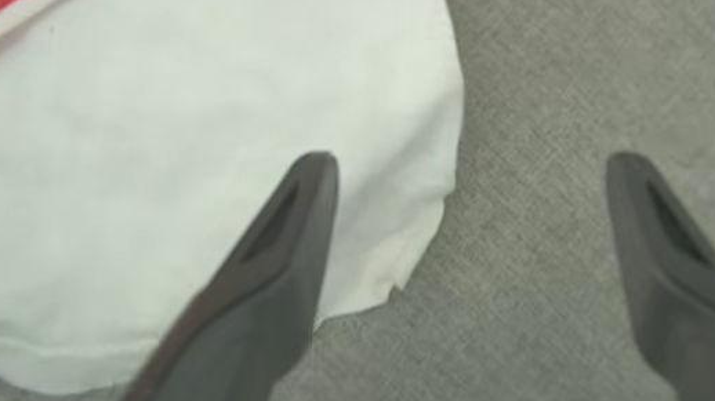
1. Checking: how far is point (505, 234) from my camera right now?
178 mm
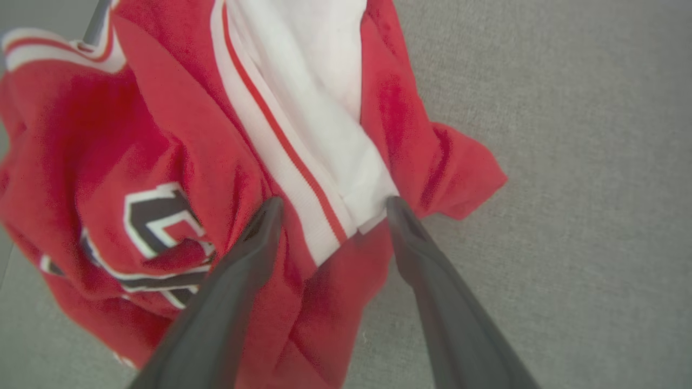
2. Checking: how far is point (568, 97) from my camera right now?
156 mm
